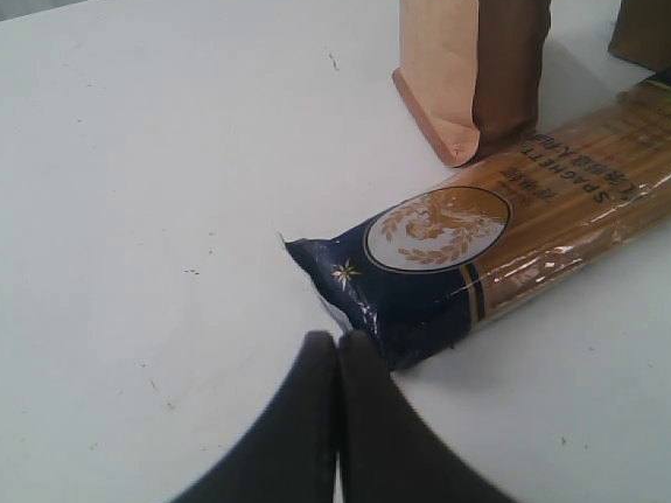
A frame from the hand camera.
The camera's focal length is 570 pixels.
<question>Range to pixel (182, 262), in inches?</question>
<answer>It's about 13.5 in away.</answer>
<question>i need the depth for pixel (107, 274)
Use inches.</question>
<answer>Roughly 13.6 in.</answer>
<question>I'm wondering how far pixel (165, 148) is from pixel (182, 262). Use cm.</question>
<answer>The distance is about 12.4 cm.</answer>
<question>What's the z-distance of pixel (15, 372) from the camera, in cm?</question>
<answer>Its depth is about 30.3 cm.</answer>
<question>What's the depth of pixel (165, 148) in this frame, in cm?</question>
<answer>Maybe 42.7 cm.</answer>
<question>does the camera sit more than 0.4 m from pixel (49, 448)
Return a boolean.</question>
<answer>false</answer>
